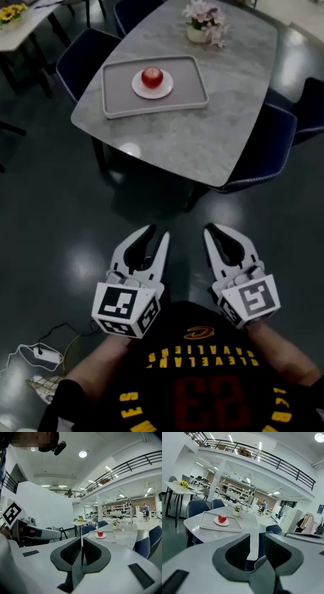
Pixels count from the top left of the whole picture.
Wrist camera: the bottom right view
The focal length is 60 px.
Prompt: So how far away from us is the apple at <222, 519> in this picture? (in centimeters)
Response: 63.1

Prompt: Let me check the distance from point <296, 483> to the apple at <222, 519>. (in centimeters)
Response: 354.0

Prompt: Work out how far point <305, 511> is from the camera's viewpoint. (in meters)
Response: 2.706

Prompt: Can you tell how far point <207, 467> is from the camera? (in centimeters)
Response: 464.1

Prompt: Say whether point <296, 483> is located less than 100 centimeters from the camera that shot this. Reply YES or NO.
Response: NO

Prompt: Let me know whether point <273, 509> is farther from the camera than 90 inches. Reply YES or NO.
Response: YES

